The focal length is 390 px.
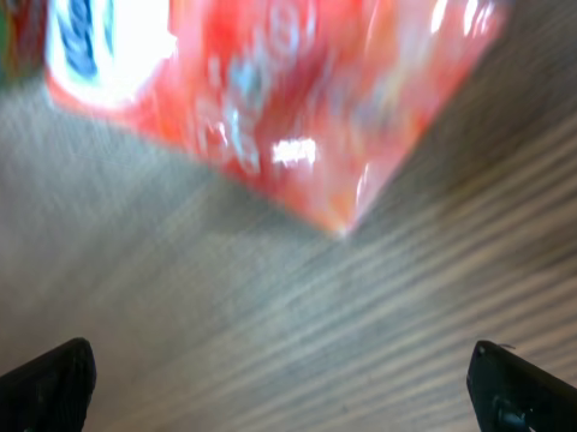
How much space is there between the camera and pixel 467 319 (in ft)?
0.442

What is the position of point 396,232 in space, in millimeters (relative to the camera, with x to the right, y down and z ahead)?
(33, 5, 120)

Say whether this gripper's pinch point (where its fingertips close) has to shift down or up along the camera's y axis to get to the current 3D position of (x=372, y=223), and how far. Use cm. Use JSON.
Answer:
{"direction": "up", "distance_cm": 3.2}

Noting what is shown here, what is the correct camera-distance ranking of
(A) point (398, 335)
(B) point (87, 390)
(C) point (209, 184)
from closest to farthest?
(B) point (87, 390) < (C) point (209, 184) < (A) point (398, 335)

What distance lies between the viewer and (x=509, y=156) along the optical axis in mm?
104

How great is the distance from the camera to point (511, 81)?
3.70 inches

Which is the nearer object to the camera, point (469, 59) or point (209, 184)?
point (469, 59)

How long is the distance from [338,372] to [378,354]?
0.77 inches

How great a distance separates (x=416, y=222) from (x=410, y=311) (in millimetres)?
37

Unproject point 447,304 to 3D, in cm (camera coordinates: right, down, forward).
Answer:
(5.4, 3.0, 13.2)

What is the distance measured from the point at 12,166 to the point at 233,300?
8.8 cm

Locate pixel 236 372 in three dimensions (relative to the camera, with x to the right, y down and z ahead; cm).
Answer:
(-2.3, 6.8, 16.8)

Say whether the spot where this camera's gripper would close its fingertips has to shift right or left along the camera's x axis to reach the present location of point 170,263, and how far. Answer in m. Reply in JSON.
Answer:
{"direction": "left", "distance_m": 0.041}

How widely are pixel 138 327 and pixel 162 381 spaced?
0.036 metres

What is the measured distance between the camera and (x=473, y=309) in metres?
0.132

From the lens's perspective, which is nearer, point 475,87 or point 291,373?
point 475,87

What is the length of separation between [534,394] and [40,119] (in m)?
0.143

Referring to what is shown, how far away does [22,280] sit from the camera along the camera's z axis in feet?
0.511

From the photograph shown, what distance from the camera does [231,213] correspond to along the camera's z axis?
4.91 inches

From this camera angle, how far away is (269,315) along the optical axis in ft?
0.481

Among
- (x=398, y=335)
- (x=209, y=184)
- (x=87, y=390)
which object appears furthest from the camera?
(x=398, y=335)

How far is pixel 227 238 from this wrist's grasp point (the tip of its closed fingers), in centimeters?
4.8

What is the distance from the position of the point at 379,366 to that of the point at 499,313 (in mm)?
49

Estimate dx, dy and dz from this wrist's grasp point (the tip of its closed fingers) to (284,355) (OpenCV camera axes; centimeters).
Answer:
(0.0, 2.2, 6.3)

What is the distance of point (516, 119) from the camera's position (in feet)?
0.323

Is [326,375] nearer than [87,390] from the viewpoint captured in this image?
No

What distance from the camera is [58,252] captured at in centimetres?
14.5
